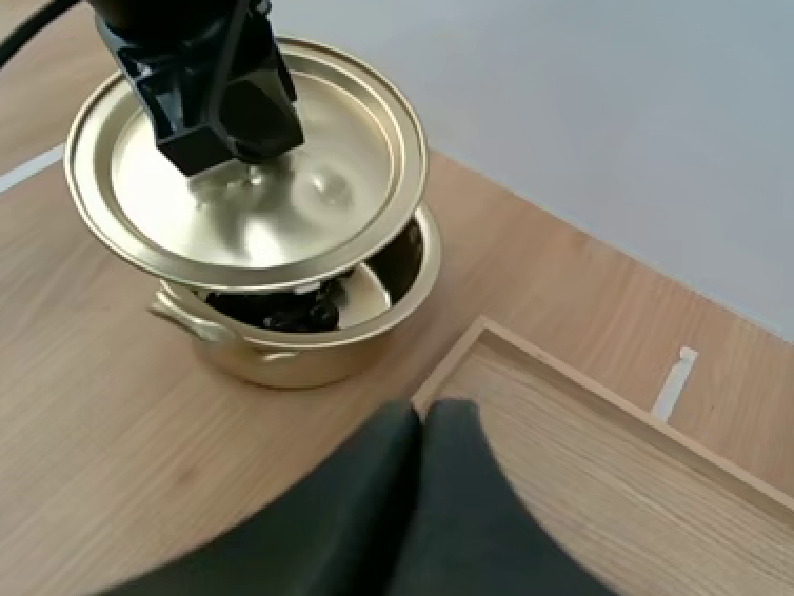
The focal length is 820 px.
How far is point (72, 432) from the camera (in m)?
0.43
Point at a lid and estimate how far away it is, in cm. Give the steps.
Position in the image: (253, 228)
Endpoints: (78, 208), (421, 133)
Span in pixels = √((421 - 78)² + (208 - 133)²) = 351 px
True span ≈ 16.8 cm
Distance = focal length × true span / span in pixels = 820 × 16.8 / 351 = 39.2 cm
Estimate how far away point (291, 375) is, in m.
0.46
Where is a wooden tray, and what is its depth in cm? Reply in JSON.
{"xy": [721, 554], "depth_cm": 45.9}
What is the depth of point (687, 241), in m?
0.60
